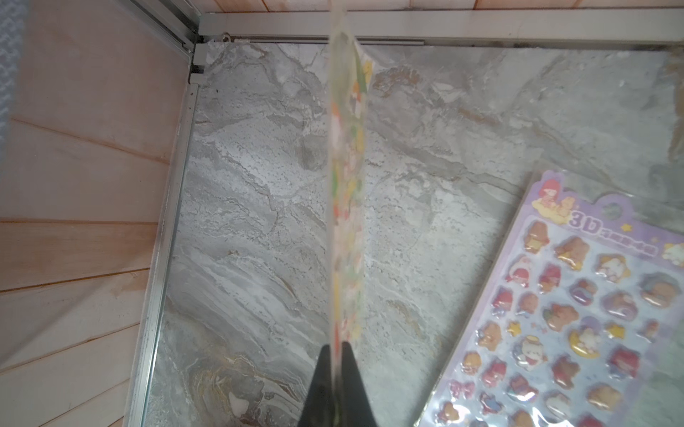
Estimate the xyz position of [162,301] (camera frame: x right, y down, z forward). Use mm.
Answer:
(-169, 76, 235)

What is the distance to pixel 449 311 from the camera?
0.555 ft

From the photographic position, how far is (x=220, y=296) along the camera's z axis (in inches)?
8.60

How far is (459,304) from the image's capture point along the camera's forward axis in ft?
0.55

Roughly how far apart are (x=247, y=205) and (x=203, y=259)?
0.07 m

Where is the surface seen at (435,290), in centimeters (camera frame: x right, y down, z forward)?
(7.1, 4.8, 17.1)

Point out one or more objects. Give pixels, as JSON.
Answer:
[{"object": "sticker sheet", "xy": [346, 185]}]

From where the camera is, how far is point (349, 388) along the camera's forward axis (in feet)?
0.23

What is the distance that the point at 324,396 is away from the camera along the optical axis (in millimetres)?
67

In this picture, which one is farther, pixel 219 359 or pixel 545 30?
pixel 219 359

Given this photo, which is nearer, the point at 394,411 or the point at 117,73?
the point at 394,411

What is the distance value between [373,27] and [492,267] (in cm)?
19.0

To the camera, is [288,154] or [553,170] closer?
[553,170]

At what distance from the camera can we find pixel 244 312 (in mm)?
212

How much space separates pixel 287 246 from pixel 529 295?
0.17 meters

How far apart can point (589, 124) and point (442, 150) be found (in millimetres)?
86

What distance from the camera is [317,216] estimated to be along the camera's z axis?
0.643ft

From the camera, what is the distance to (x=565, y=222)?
15.2cm
